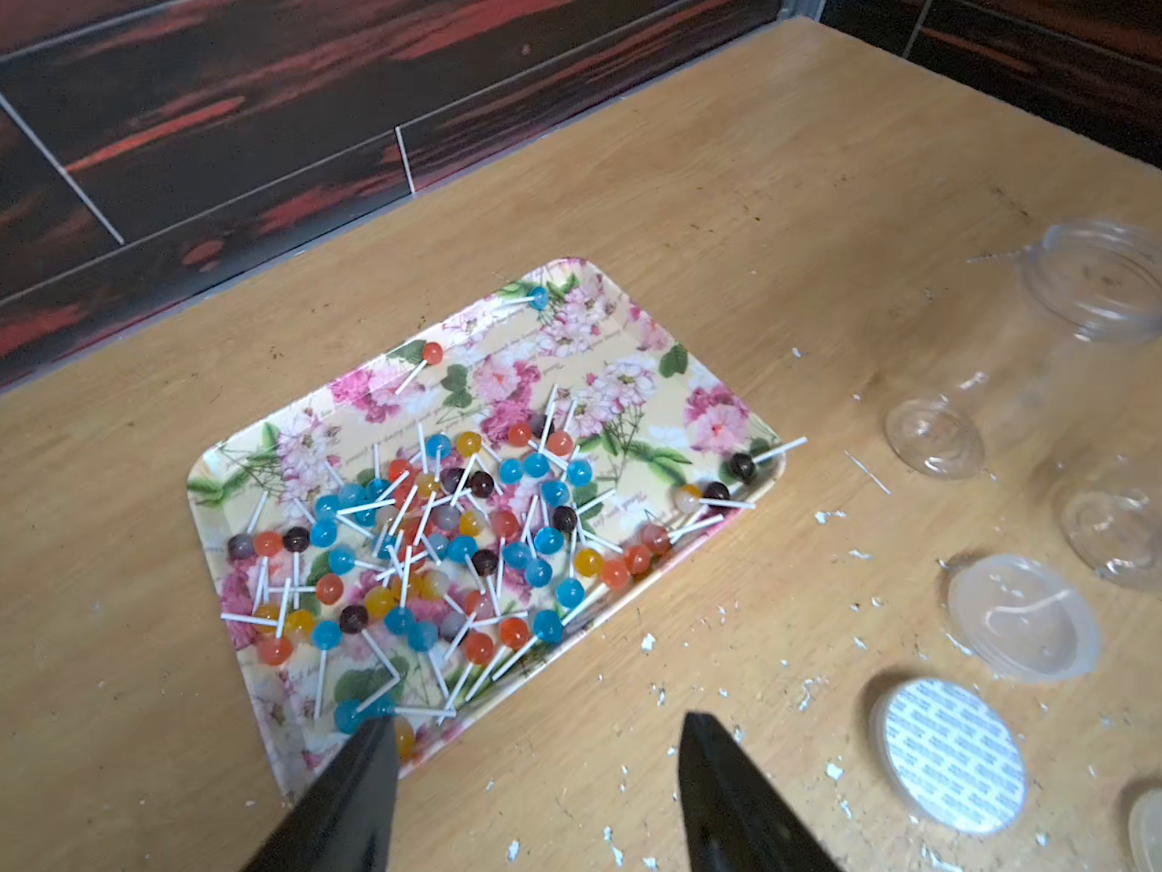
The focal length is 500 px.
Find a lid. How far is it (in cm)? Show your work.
Pixel: (947, 747)
Edge pixels: (897, 788), (1005, 725)
Span in the image = sqrt((1005 - 897)^2 + (788 - 725)^2) = 125 px
Real span ≈ 5.5 cm
Distance from the camera = focal length * real span / span in the image = 500 * 5.5 / 125 = 22.0 cm
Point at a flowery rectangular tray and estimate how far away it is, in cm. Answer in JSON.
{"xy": [662, 423], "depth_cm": 30.4}
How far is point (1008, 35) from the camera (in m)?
0.461
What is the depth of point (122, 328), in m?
0.388
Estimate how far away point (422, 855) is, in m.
0.212
